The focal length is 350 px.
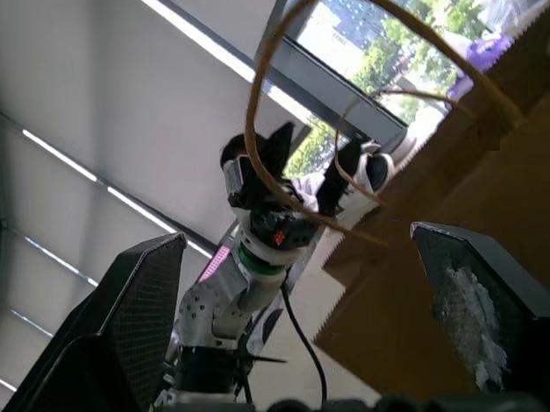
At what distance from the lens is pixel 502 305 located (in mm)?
66

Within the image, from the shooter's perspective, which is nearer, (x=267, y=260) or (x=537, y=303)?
(x=537, y=303)

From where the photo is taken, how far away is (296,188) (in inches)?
12.25

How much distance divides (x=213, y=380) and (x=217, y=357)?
0.73 inches

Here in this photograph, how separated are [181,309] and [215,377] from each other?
68 millimetres

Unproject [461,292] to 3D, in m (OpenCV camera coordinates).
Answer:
(0.043, 0.020, 0.080)

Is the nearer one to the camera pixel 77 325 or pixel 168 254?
pixel 77 325

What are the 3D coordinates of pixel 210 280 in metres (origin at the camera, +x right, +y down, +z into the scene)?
(-0.061, 0.071, 0.328)

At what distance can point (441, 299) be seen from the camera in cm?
8.8

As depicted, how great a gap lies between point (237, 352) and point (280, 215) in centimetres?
14.2

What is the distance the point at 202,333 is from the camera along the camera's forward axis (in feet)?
1.017

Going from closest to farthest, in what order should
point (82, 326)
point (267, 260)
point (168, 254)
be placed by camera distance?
point (82, 326) → point (168, 254) → point (267, 260)

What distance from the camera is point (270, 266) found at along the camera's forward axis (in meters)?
0.305

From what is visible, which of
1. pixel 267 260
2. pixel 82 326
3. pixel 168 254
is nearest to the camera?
pixel 82 326

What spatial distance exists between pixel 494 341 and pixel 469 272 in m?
0.014

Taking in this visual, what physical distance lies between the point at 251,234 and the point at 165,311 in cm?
20.8

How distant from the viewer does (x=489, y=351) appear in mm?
70

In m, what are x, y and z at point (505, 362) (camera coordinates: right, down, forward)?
(0.043, 0.029, 0.065)

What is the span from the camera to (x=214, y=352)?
0.309 m

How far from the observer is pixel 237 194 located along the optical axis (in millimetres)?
313

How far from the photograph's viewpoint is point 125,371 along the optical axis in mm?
65

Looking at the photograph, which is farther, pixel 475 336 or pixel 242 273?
pixel 242 273

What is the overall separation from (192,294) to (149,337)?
0.854 feet
